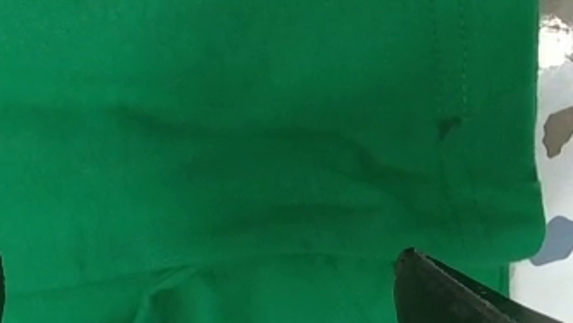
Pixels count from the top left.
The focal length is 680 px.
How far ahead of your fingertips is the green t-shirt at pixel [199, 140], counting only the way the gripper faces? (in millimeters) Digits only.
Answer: 46
